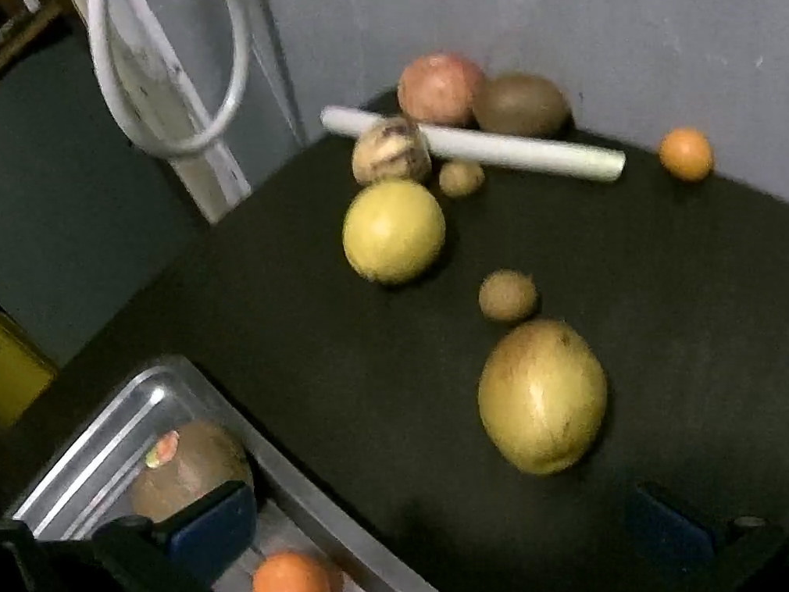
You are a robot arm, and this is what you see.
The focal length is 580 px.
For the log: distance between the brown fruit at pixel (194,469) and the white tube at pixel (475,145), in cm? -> The white tube lies at a distance from the brown fruit at pixel (194,469) of about 26.5 cm.
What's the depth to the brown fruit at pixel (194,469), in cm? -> From where the picture was taken, the brown fruit at pixel (194,469) is about 24.3 cm away.
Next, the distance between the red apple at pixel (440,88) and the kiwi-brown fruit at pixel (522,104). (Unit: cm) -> The actual distance between the red apple and the kiwi-brown fruit at pixel (522,104) is close to 6.5 cm.
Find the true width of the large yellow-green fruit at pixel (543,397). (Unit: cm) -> The large yellow-green fruit at pixel (543,397) measures 5.4 cm across.
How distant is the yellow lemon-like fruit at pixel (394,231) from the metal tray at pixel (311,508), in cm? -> The yellow lemon-like fruit at pixel (394,231) lies at a distance from the metal tray of about 14.7 cm.
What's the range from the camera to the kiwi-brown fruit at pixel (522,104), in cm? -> The distance from the camera to the kiwi-brown fruit at pixel (522,104) is 36.2 cm.
